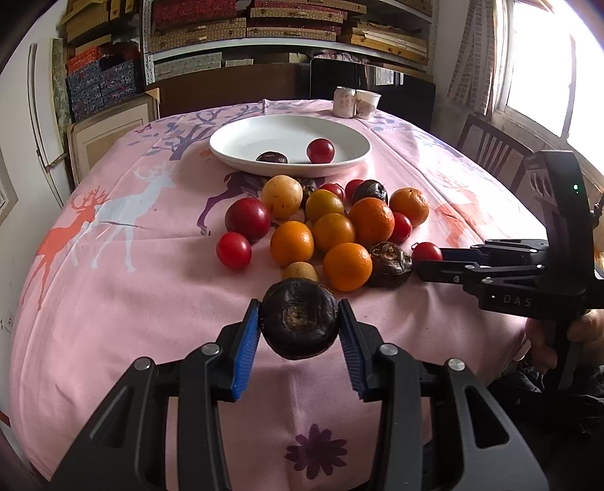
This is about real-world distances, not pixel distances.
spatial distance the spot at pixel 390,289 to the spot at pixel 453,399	13.3 centimetres
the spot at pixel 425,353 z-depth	13.1 centimetres
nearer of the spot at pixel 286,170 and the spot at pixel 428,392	the spot at pixel 428,392
